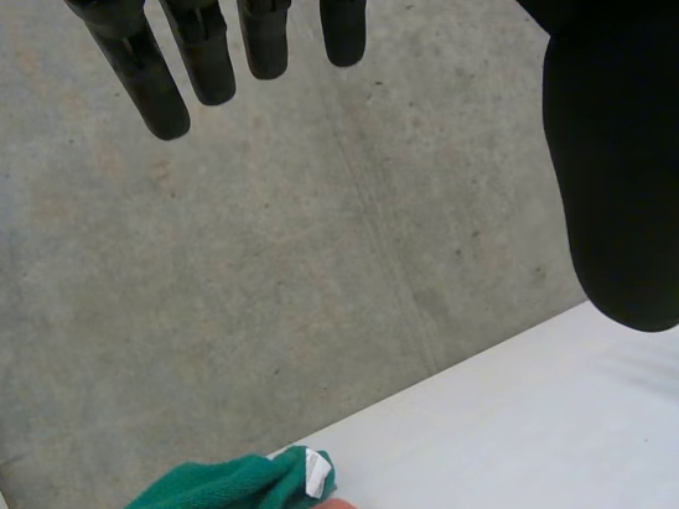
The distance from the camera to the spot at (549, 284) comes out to 74.5 centimeters.
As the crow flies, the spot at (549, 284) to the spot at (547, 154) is 20.3 centimeters.
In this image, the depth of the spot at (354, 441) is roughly 60.2 centimeters.
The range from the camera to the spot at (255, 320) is 67.0 centimeters.
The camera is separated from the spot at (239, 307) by 66.6 centimeters.
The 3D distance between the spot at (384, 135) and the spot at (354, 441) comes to 41.5 centimeters.
